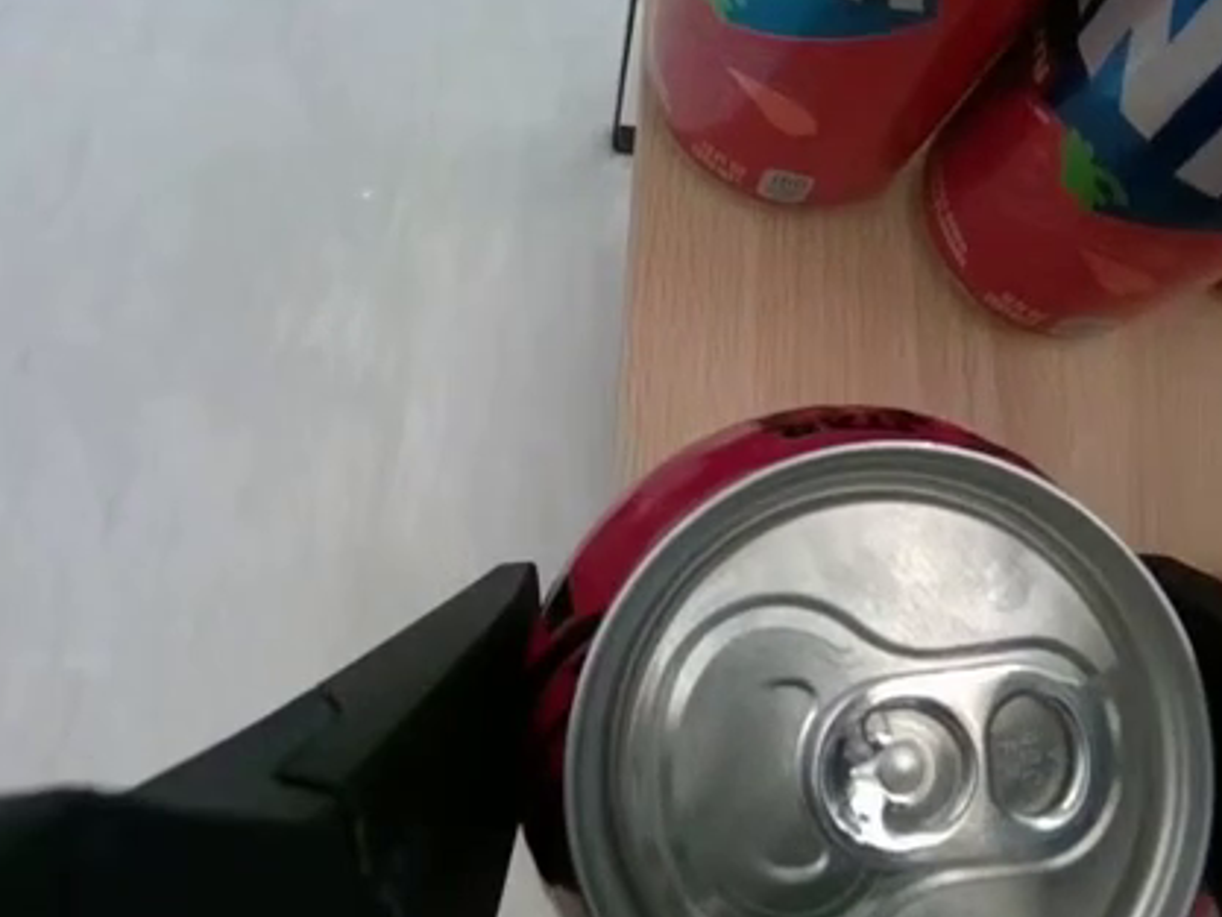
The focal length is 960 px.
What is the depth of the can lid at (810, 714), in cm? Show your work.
Physical size ≈ 5.1 cm
Opposite edges: (576, 713), (1203, 717)
Size in the image = sqrt((1203 - 576)^2 + (717 - 713)^2) = 627 px
Distance = focal length * physical size / size in the image = 960 * 5.1 / 627 = 7.8 cm
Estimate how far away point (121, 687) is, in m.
0.301
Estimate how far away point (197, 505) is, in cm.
31.3
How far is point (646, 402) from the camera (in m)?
0.201
